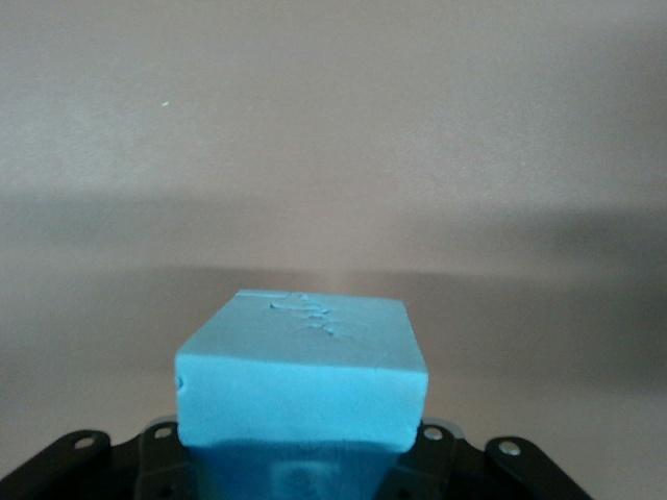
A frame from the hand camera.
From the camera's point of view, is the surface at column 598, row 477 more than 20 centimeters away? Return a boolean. true
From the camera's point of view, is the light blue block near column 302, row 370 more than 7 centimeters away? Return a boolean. true
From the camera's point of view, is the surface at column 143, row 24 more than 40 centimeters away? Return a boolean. false
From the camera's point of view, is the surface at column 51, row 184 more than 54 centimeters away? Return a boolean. false
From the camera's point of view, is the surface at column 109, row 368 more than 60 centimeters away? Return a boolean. false
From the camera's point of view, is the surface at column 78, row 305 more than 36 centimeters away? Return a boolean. false
